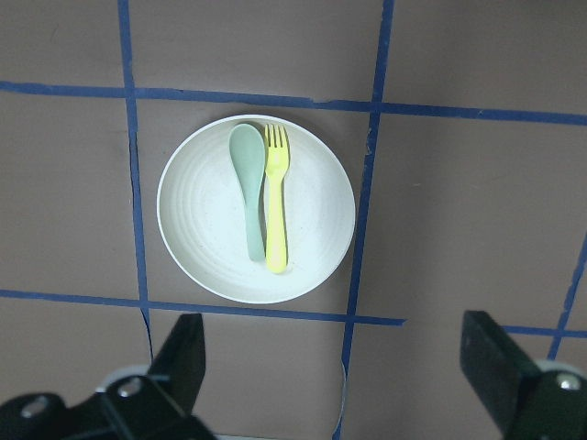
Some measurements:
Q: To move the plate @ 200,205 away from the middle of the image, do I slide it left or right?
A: left
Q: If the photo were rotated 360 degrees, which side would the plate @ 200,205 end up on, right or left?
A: left
